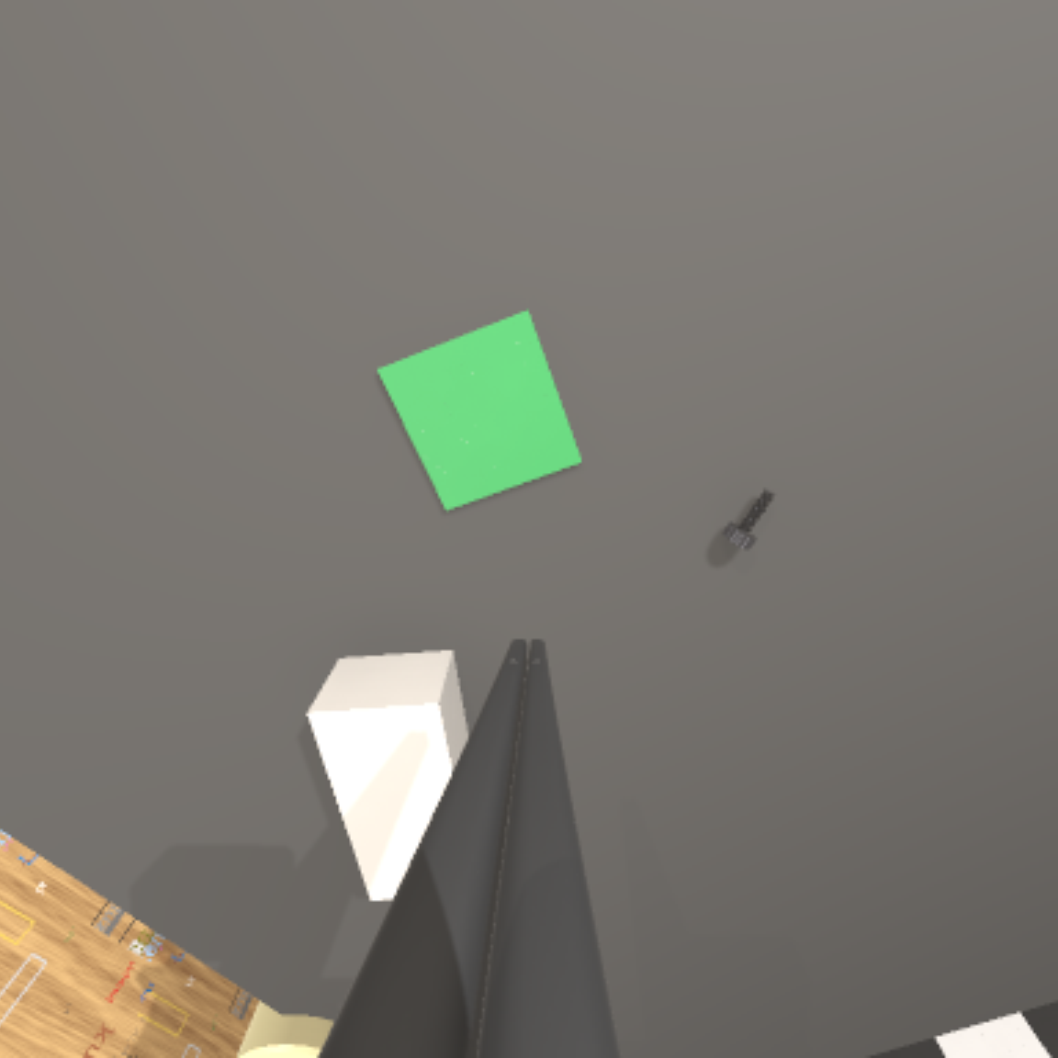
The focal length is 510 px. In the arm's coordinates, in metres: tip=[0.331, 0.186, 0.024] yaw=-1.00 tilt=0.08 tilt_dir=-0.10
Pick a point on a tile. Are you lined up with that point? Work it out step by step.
Tile: at (483, 411)
Spot straight below the gripper: (536, 498)
Gap right in the image ≈ -0.021 m
Gap up in the image ≈ 0.040 m
Image right, in the arm's axes = (cos(yaw), sin(yaw)) = (cos(-1.00), sin(-1.00)) = (0.540, -0.841)
Image up, in the arm's axes = (-sin(yaw), cos(yaw)) = (0.841, 0.540)
Move = gap right × image right + gap up × image up = -0.021 × (0.540, -0.841) + 0.040 × (0.841, 0.540) = (0.022, 0.039) m
Goal = tip + move = (0.331, 0.186) + (0.022, 0.039) = (0.353, 0.225) m
Distance to move = √(0.022² + 0.039²) = 0.045 m
Lined up (within 0.02 m)? 0.045 ≥ 0.02, so no
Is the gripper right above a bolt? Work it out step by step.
Bolt: at (748, 519)
Spot straight below the gripper: (536, 498)
Gap right in the image ≈ 0.096 m
Gap up in the image ≈ -0.007 m
Image right, in the arm's axes = (cos(yaw), sin(yaw)) = (cos(-1.00), sin(-1.00)) = (0.540, -0.841)
Image up, in the arm's axes = (-sin(yaw), cos(yaw)) = (0.841, 0.540)
Move = gap right × image right + gap up × image up = 0.096 × (0.540, -0.841) + (-0.007) × (0.841, 0.540) = (0.046, -0.085) m
Goal = tip + move = (0.331, 0.186) + (0.046, -0.085) = (0.377, 0.101) m
Distance to move = √(0.046² + (-0.085)²) = 0.097 m
Lined up (within 0.02 m)? 0.097 ≥ 0.02, so no
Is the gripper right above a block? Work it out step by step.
Block: at (389, 753)
Spot straight below the gripper: (536, 498)
Gap right in the image ≈ -0.068 m
Gap up in the image ≈ -0.112 m
Image right, in the arm's axes = (cos(yaw), sin(yaw)) = (cos(-1.00), sin(-1.00)) = (0.540, -0.841)
Image up, in the arm's axes = (-sin(yaw), cos(yaw)) = (0.841, 0.540)
Move = gap right × image right + gap up × image up = -0.068 × (0.540, -0.841) + (-0.112) × (0.841, 0.540) = (-0.131, -0.003) m
Goal = tip + move = (0.331, 0.186) + (-0.131, -0.003) = (0.200, 0.183) m
Distance to move = √((-0.131)² + (-0.003)²) = 0.131 m
Lined up (within 0.02 m)? 0.131 ≥ 0.02, so no
